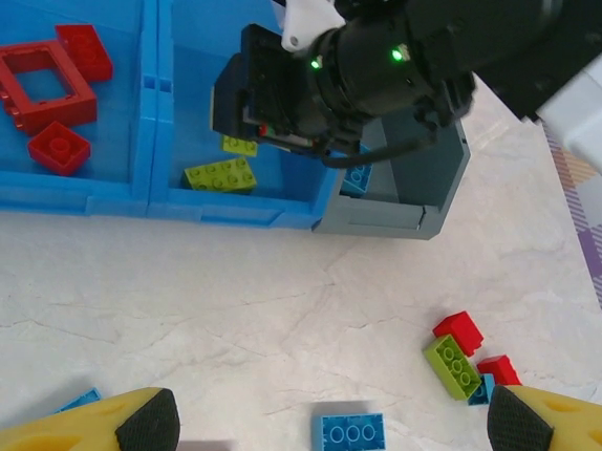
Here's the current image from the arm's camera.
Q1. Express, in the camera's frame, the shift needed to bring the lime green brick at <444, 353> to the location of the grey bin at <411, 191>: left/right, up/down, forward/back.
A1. 2.3 cm left; 18.2 cm up; 5.8 cm forward

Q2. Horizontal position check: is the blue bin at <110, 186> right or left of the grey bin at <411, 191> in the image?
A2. left

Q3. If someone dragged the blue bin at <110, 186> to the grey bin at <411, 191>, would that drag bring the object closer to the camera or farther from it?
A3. farther

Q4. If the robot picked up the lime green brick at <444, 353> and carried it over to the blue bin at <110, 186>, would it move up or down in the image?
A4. up

